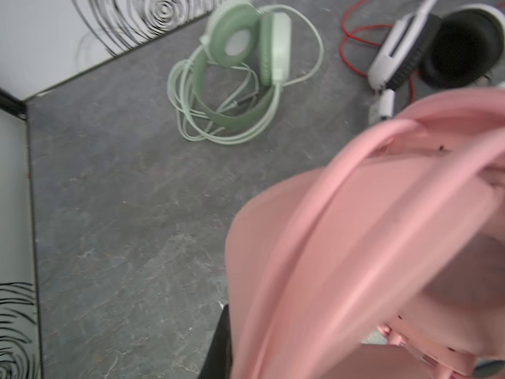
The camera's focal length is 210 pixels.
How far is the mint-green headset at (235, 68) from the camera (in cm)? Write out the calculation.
Real size ≈ 18.0 cm
Opposite edges: (200, 37), (277, 106)
Size in the image = sqrt((277 - 200)^2 + (106 - 37)^2) = 103 px
Depth = focal length * real size / size in the image = 210 * 18.0 / 103 = 36.7 cm
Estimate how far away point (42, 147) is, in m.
0.470
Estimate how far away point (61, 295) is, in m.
0.384
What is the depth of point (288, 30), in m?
0.321
